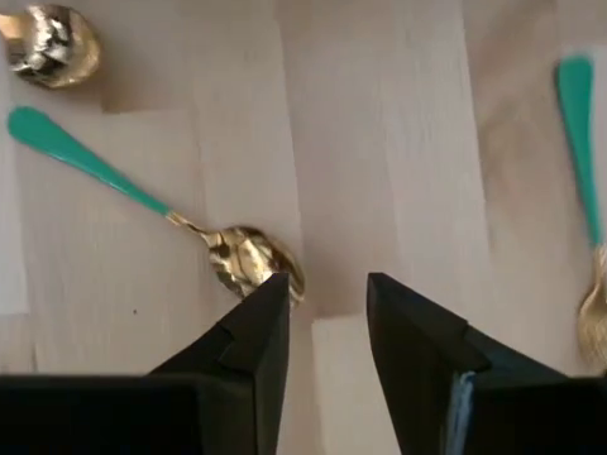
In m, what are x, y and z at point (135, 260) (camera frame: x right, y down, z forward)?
(-0.085, 0.017, 0.206)

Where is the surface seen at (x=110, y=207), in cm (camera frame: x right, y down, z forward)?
(-9.8, -1.0, 20.6)

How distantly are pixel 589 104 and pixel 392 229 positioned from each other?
11.9cm

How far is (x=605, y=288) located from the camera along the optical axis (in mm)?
211

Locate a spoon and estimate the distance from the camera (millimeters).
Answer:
[245,257], 193 millimeters

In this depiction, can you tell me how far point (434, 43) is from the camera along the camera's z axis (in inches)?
8.30

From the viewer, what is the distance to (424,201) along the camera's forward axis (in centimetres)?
20.9

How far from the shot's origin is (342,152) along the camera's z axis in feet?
0.686

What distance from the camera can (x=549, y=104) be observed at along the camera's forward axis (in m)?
0.212

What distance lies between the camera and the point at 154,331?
0.206 meters

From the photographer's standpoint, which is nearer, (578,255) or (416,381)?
(416,381)

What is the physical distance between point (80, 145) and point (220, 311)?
0.364 feet

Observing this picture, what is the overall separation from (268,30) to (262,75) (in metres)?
0.023

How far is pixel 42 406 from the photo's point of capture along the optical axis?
34 mm

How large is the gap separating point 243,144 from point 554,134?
0.158 meters

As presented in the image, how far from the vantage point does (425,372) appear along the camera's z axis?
0.238 ft

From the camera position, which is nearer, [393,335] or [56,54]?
[393,335]

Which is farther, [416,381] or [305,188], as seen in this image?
[305,188]
